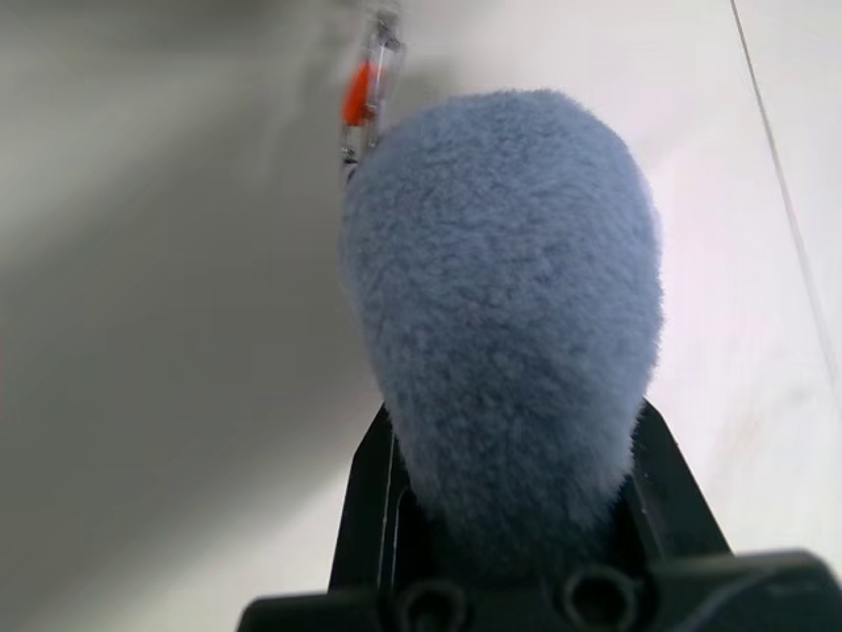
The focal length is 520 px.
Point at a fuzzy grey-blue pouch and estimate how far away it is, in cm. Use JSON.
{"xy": [507, 316], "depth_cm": 5.7}
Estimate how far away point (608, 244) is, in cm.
6.0
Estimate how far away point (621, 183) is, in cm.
6.4
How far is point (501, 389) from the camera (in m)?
0.058
